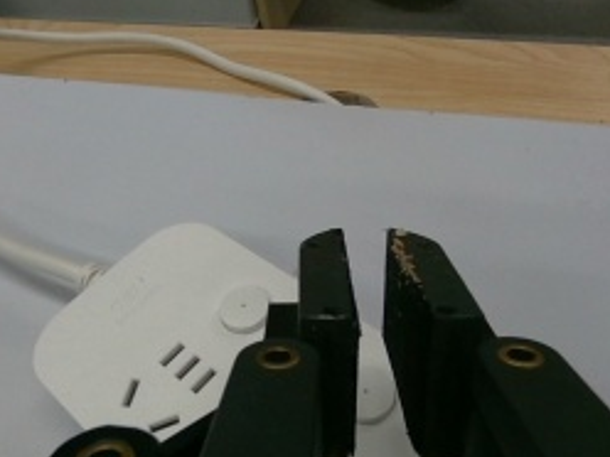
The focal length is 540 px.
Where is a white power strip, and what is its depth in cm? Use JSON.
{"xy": [138, 347], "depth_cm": 14.5}
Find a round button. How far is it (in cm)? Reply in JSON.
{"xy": [242, 308], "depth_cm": 14.8}
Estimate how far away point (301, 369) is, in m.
0.07
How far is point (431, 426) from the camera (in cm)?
8.1
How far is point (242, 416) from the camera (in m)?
0.06
